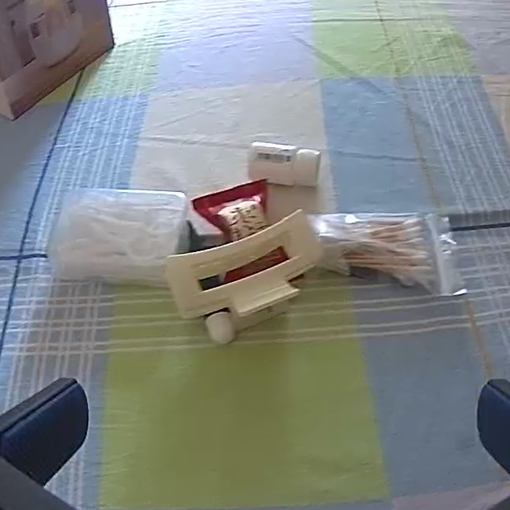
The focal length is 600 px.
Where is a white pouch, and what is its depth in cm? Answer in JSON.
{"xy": [120, 235], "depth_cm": 35.8}
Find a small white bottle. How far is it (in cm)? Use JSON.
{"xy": [283, 164], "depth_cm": 39.6}
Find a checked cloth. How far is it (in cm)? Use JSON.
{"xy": [246, 435], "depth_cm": 29.8}
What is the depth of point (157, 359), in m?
0.328
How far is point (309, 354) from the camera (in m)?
0.330
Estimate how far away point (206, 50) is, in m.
0.529
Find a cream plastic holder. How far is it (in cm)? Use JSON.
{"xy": [242, 268], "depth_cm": 32.9}
